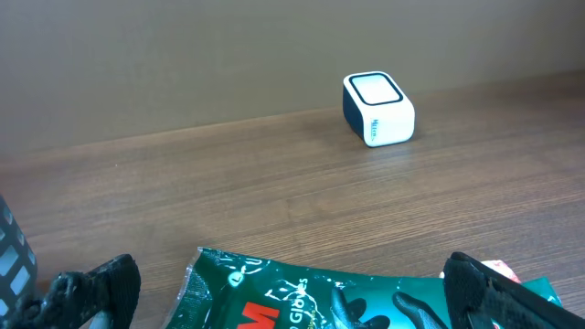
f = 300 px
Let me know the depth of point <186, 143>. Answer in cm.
Looks like 53.7 cm.
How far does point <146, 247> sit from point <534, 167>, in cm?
Roughly 51.1 cm in a straight line.
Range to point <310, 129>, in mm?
554 mm from the camera.
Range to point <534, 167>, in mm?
407 mm from the camera.
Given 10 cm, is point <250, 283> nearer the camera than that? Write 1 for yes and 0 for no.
0
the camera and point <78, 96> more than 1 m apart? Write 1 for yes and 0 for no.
0
